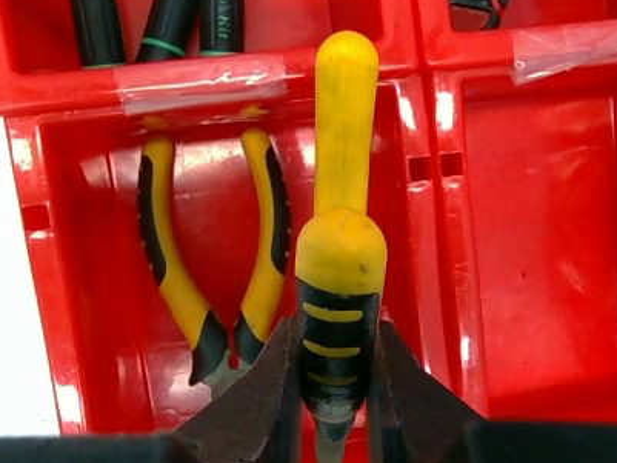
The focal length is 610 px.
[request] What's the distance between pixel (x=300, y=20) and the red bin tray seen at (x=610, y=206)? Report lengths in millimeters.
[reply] 161 mm
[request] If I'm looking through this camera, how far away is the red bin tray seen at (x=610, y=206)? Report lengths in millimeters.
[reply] 269 mm
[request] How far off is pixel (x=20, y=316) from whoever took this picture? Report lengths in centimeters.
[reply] 24.9 cm
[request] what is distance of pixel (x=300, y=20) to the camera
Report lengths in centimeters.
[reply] 24.3 cm
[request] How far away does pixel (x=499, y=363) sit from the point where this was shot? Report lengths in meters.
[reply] 0.270 m
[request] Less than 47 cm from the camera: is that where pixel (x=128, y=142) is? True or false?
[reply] true
